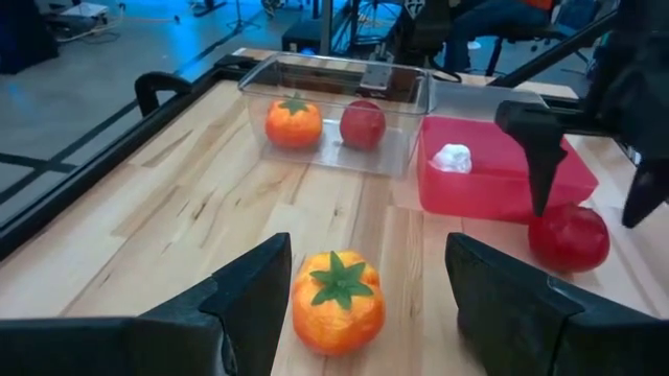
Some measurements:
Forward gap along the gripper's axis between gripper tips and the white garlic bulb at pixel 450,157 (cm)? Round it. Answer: That'd be 30 cm.
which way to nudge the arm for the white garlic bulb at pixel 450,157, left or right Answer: Going by the photo, right.
